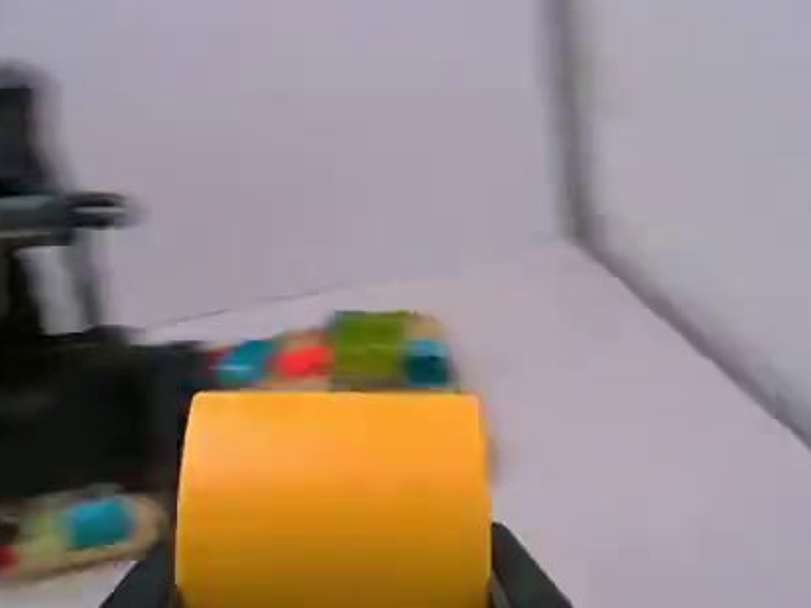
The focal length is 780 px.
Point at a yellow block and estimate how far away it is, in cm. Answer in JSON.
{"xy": [337, 508], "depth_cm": 7.9}
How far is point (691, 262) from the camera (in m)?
0.660
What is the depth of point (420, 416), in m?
0.088
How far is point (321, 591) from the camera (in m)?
0.077
